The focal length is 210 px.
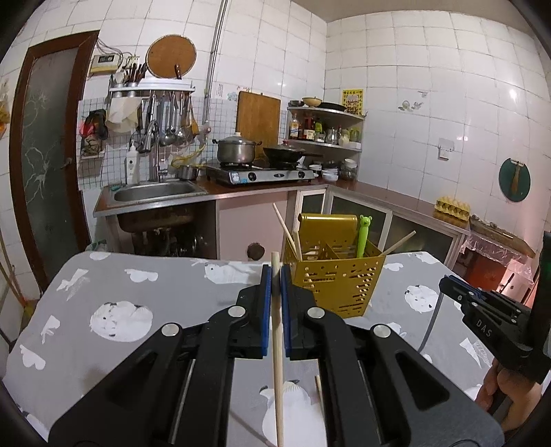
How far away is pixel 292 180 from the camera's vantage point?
147.7cm

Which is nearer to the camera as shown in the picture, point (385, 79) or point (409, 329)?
point (409, 329)

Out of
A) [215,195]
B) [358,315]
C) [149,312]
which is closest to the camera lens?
[149,312]

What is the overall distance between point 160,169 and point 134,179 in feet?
0.64

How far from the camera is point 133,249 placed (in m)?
1.31

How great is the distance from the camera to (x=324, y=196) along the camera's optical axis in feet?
5.35

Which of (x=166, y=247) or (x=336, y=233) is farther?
(x=166, y=247)

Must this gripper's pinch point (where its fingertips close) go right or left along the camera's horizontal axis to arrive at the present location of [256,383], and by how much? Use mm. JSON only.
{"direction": "left", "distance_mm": 24}

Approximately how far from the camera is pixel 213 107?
1394mm

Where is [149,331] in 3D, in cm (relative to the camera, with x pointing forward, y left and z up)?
(25.2, 19.4, -17.4)

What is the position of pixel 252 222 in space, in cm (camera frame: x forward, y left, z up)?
(131.0, 13.9, -2.2)

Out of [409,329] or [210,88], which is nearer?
[409,329]

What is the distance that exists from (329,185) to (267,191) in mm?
602

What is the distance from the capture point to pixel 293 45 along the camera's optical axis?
1605 mm

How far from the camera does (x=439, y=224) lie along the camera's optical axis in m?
0.99

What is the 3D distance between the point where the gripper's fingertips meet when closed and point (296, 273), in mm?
159

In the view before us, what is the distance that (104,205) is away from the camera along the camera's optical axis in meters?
0.74

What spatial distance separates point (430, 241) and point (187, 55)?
6.837ft

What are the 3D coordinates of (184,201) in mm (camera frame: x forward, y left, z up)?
(920, 421, 82)

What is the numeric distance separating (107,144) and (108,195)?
425mm

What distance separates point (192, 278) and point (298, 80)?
2.10 metres

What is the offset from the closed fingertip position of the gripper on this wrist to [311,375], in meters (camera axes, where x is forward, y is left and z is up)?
(0.097, -0.049, -0.177)

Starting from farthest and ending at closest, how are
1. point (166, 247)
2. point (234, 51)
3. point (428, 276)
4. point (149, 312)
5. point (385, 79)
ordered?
1. point (385, 79)
2. point (234, 51)
3. point (166, 247)
4. point (428, 276)
5. point (149, 312)

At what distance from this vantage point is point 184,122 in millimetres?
1261

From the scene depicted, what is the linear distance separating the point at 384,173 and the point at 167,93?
1902 millimetres

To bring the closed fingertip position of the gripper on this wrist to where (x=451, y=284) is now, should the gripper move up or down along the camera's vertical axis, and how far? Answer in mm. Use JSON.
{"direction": "down", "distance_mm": 38}

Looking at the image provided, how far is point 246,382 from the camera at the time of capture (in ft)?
0.69
